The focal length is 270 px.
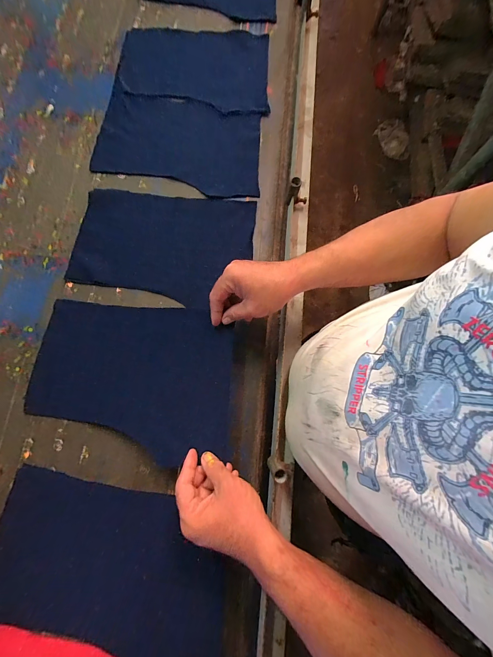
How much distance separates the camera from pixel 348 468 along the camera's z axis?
0.282 metres

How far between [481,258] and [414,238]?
0.144m

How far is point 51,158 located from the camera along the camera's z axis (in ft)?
1.837

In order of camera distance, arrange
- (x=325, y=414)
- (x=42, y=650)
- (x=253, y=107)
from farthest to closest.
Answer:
1. (x=253, y=107)
2. (x=42, y=650)
3. (x=325, y=414)

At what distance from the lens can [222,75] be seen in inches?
23.28

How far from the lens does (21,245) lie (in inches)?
20.51

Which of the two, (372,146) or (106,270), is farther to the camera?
(372,146)

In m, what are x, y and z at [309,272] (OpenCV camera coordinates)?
(0.085, -0.075, 0.359)

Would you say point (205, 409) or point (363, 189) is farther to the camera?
point (363, 189)

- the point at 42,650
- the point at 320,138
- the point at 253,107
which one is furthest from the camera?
the point at 320,138

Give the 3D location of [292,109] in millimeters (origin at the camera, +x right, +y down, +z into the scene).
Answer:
(110, -526, 642)

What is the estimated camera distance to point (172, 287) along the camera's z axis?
1.644 ft

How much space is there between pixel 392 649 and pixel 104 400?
47.0cm

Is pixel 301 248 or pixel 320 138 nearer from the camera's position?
pixel 301 248

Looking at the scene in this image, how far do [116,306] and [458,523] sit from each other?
0.514 meters

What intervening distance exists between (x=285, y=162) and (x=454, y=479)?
0.616m

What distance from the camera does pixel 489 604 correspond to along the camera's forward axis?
172 millimetres

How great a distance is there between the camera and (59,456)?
1.436 feet

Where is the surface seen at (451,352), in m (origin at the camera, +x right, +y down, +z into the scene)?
(0.166, 0.020, 0.216)

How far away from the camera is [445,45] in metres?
1.299

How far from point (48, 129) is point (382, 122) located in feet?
6.256

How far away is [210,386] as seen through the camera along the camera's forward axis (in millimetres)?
465

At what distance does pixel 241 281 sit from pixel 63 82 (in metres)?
0.687
